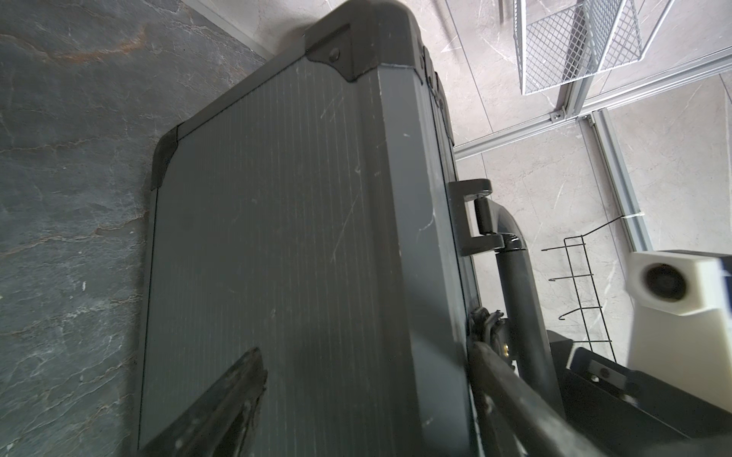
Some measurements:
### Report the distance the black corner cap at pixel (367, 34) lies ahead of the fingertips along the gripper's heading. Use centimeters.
7.0 cm

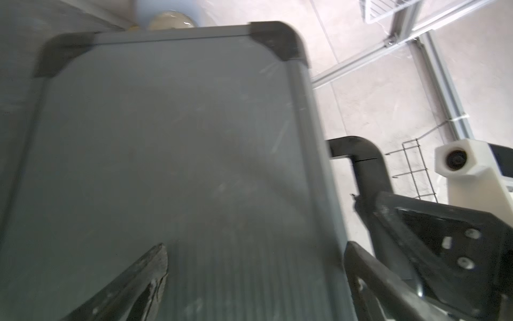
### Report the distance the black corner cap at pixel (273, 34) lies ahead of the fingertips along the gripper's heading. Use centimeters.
10.6 cm

